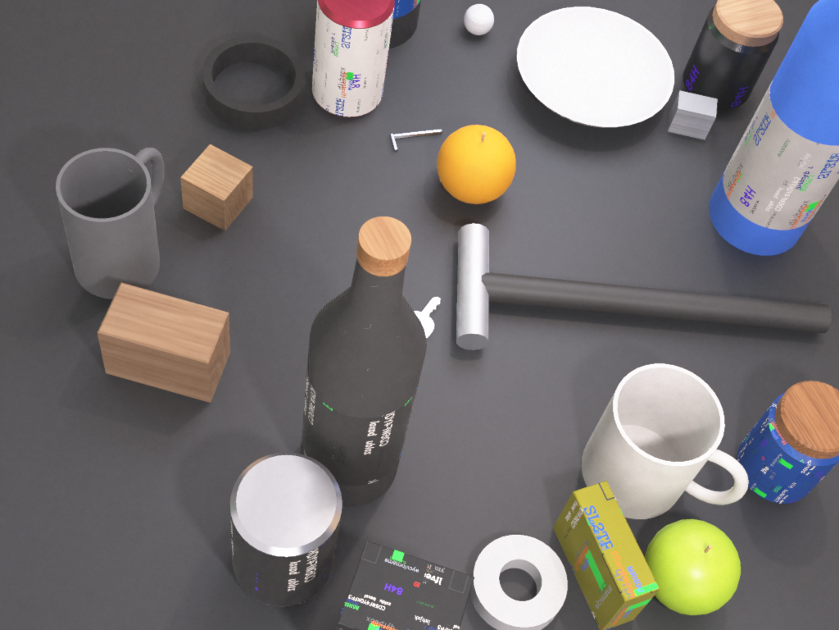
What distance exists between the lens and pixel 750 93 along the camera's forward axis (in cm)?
117.6

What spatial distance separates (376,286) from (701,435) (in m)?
0.342

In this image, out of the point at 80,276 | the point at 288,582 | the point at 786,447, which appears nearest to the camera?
the point at 288,582

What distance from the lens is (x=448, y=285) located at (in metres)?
1.037

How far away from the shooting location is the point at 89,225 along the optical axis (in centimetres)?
90.5

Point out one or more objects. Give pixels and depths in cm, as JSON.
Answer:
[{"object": "jar", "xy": [793, 443], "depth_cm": 89.3}, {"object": "ball", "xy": [478, 19], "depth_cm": 117.2}]

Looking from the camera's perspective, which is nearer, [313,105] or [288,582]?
[288,582]

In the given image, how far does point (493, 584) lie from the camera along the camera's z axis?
882 millimetres

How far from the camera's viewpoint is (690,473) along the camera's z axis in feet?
2.890

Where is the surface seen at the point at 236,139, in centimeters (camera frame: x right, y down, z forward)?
(-16.5, -15.8, 109.3)

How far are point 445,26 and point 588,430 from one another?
0.450m

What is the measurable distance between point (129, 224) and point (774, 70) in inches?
26.57

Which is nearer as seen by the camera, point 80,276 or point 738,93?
point 80,276

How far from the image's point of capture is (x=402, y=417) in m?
0.822

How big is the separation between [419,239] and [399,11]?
231mm

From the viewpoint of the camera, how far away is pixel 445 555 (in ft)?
2.984

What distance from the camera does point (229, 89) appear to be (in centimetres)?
112.3

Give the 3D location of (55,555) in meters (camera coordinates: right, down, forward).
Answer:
(-0.263, 0.174, 0.875)
